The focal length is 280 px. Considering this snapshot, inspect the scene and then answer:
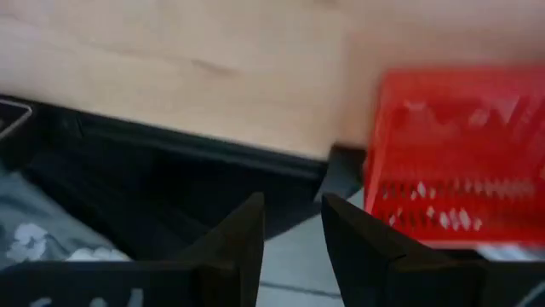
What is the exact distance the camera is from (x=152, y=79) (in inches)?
7.11

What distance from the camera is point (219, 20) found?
155mm

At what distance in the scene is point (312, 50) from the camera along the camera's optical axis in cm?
16.2

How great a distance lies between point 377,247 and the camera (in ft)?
0.207

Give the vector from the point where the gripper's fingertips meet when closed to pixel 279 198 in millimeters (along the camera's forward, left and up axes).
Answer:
(131, 2, -19)

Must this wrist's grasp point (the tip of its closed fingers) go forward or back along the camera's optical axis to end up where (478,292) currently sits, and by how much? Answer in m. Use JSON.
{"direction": "back", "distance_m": 0.073}

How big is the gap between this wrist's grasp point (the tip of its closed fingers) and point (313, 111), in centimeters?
9.3

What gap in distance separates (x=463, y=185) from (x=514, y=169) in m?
0.035

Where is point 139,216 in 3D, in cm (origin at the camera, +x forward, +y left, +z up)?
(27.4, 13.1, -6.1)

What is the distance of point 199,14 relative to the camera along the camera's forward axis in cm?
15.4

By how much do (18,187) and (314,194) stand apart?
0.880 feet

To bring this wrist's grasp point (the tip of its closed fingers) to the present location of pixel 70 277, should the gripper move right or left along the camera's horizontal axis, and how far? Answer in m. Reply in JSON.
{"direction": "left", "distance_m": 0.036}

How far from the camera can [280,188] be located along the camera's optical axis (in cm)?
23.3

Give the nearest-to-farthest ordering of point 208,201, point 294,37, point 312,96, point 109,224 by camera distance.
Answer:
1. point 294,37
2. point 312,96
3. point 208,201
4. point 109,224

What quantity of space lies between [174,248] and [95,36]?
0.223 m

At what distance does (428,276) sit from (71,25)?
0.688 ft

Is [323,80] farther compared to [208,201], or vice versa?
[208,201]

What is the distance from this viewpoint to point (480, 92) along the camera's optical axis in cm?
16.4

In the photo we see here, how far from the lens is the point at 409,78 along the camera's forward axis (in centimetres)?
16.6

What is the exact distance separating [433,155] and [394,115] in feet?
0.156

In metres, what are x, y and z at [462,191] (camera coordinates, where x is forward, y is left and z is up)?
(0.208, -0.146, -0.028)

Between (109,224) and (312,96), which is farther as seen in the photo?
(109,224)

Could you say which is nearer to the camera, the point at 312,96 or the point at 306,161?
the point at 312,96

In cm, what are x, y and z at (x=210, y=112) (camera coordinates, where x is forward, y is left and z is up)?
(19.2, 4.2, 3.0)

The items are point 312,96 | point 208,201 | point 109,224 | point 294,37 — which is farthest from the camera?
point 109,224

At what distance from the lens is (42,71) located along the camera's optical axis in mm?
182

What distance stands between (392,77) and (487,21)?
0.053m
